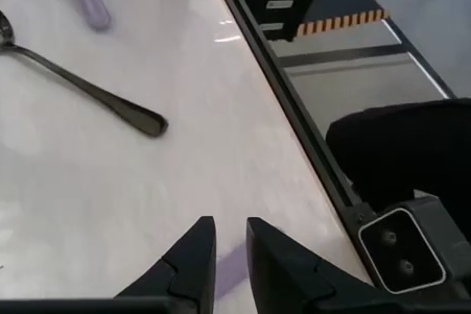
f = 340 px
Input: With col = 1 - int(2 * x / width), which index would the lavender handle at (x=97, y=17) get, column 1 or column 0? Format: JSON
Output: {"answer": "column 1"}
Input: Do you agree or disagree: the gripper isn't to the right of the lavender handle at (x=97, y=17) in the wrist camera image. Format: JSON
Output: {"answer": "disagree"}
